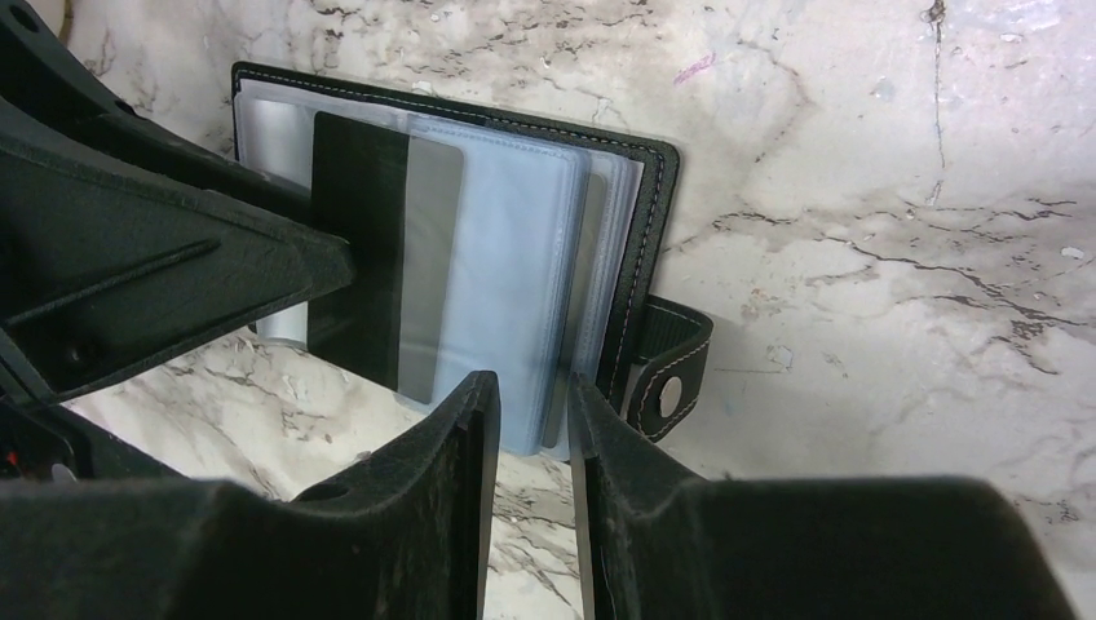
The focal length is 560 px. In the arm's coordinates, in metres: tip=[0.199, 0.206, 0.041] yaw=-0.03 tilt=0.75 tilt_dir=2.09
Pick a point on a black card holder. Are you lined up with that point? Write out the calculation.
Black card holder: at (655, 332)
Where the gripper would land if lowered straight down: (554, 367)
Gap right in the picture ~ 0.027 m
Gap up in the picture ~ 0.012 m
Picture right, in the arm's axes = (cos(yaw), sin(yaw)) = (cos(-0.03), sin(-0.03)) = (1.000, -0.030)
Picture up, in the arm's axes = (-sin(yaw), cos(yaw)) = (0.030, 1.000)
Move = gap right * picture right + gap up * picture up = 0.027 * (1.000, -0.030) + 0.012 * (0.030, 1.000) = (0.027, 0.011) m
New position = tip + move = (0.199, 0.206) + (0.027, 0.011) = (0.226, 0.217) m
Length of the move = sqrt(0.027**2 + 0.011**2) = 0.029 m
Lined up (within 0.02 m)? 0.029 >= 0.02, so no
